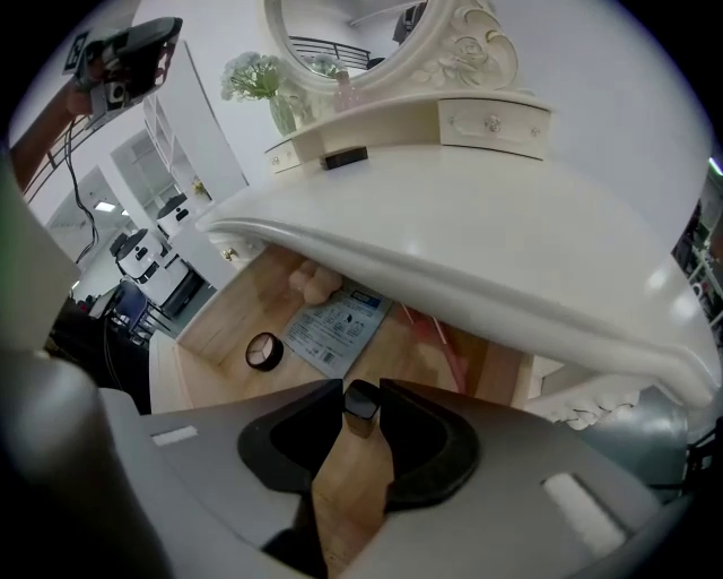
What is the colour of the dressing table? The dressing table is white.
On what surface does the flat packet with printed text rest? The wooden bottom of an open drawer.
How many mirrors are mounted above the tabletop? There is one mirror mounted above the tabletop.
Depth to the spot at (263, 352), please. 18.9cm.
